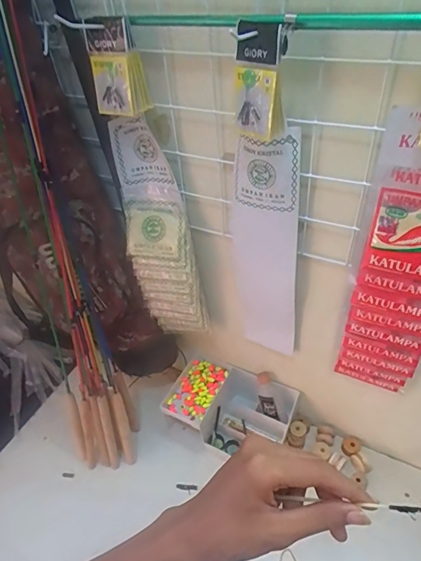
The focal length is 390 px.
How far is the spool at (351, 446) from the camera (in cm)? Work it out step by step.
Endpoints: (349, 435), (349, 456)
True size ≈ 4.0 cm
Size in pixels = 456 − 435 = 21 px
Distance from the camera = focal length × true size ÷ size in pixels = 390 × 4.0 ÷ 21 = 74.3 cm
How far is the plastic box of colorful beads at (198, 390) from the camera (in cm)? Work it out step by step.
Endpoints: (209, 362), (179, 420)
True size ≈ 13.3 cm
Size in pixels = √((209 − 179)² + (420 − 362)²) = 65 px
Distance from the camera = focal length × true size ÷ size in pixels = 390 × 13.3 ÷ 65 = 79.8 cm
